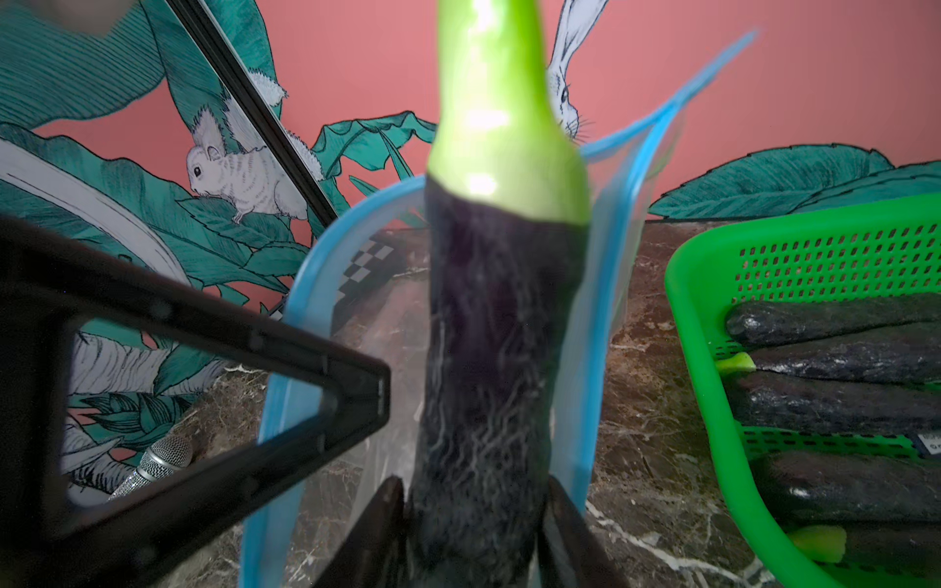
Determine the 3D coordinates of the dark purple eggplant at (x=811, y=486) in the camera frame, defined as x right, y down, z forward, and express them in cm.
21.9, 10.8, 20.8
